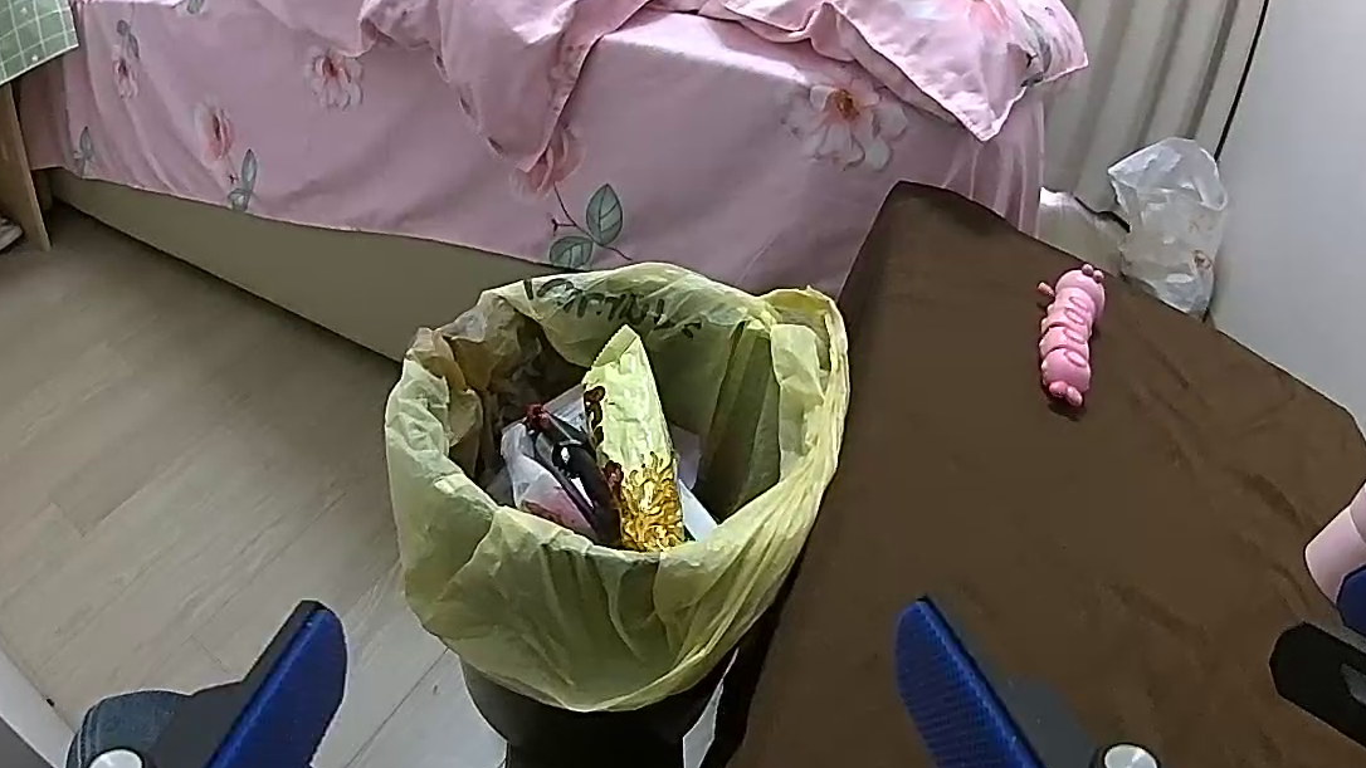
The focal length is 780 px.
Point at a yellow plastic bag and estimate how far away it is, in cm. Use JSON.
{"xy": [564, 620], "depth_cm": 32.1}
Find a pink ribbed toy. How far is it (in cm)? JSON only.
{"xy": [1081, 290], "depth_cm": 45.6}
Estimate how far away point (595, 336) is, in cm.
46.3
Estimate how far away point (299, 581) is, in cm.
85.6
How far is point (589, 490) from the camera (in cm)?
39.7
